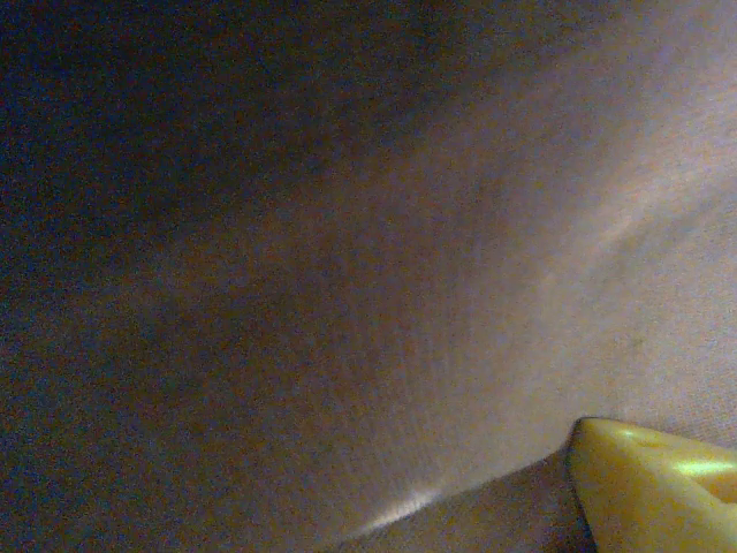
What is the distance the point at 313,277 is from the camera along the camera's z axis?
7.2cm

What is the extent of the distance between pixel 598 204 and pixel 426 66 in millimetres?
41

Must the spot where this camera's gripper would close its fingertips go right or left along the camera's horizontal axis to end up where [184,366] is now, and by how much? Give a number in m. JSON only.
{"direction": "left", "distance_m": 0.032}

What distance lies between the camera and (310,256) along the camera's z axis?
0.071 m

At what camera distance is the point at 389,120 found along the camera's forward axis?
66mm

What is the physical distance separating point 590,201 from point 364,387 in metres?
0.053

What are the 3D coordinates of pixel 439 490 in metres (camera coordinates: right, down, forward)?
(0.013, 0.044, 0.093)

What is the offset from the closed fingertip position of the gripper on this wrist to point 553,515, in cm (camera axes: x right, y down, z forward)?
(3.7, 1.6, 0.3)

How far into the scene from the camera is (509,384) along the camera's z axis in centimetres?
8.8

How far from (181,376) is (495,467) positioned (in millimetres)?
64

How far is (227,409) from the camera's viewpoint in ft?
0.256

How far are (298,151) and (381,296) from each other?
0.089 feet

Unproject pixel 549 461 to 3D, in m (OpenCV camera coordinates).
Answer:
(0.037, 0.038, 0.094)

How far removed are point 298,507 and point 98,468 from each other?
0.037 meters

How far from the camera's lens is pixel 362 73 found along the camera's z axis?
2.48 inches

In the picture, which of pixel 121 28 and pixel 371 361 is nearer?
pixel 121 28

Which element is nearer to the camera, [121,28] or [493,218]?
[121,28]

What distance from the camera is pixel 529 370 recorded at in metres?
0.088

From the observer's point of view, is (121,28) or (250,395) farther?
(250,395)

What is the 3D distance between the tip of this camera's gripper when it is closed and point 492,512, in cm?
2.8

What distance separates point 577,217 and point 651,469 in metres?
0.042

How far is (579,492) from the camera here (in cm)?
9.1

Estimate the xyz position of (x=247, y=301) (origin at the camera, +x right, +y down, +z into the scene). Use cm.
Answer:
(-2.0, 0.4, 7.1)

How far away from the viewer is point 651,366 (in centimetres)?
9.2
